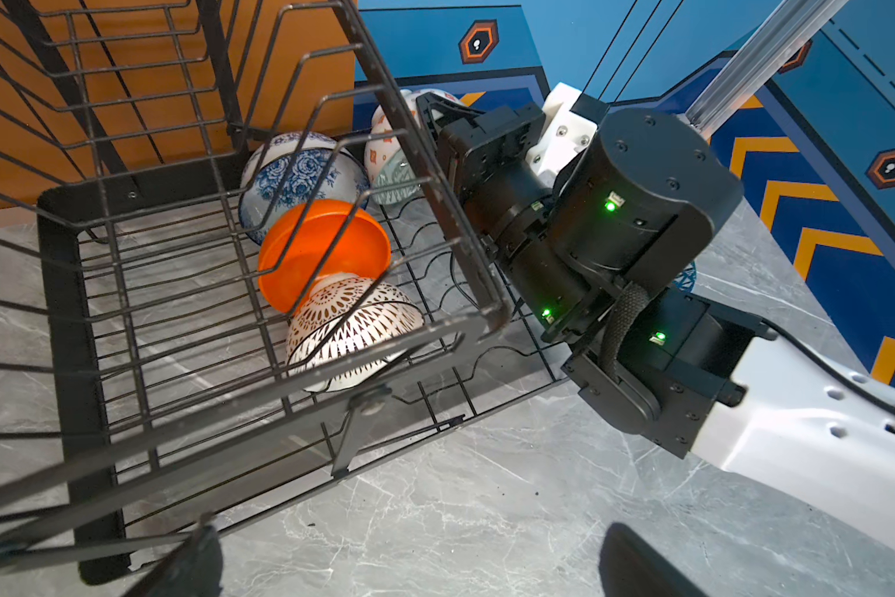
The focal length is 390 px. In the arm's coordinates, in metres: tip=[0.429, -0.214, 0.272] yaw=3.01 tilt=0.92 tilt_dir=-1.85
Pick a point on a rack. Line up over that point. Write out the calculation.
Rack: pixel (68, 344)
Spot straight below the gripper: (353, 532)
Gap right in the picture ~ -0.221 m
Gap up in the picture ~ 0.122 m
Picture right, in the arm's axes = (cos(yaw), sin(yaw)) = (cos(3.01), sin(3.01)) = (-0.991, 0.131)
Picture up, in the arm's axes = (-sin(yaw), cos(yaw)) = (-0.131, -0.991)
Move = gap right * picture right + gap up * picture up = -0.221 * (-0.991, 0.131) + 0.122 * (-0.131, -0.991) = (0.203, -0.150) m
Target = tip + move = (0.429, -0.214) + (0.203, -0.150) = (0.632, -0.364) m
Distance to move = sqrt(0.203**2 + (-0.150)**2) = 0.252 m
Lined up before moving (within 0.02 m)? 0.252 >= 0.02, so no
